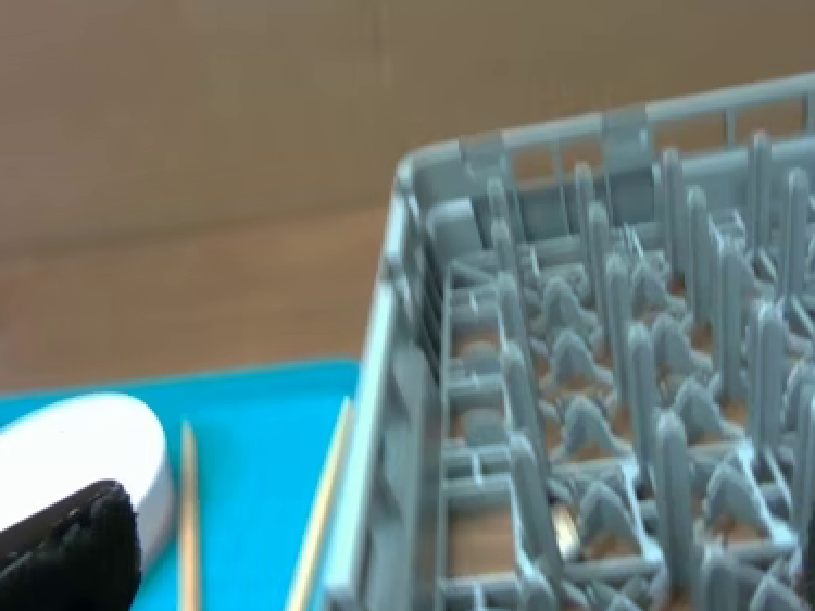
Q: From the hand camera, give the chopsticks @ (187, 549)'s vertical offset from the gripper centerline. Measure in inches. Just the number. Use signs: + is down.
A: +8.0
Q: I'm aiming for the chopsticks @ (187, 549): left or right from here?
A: left
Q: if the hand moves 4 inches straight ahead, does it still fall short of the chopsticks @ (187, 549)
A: Yes
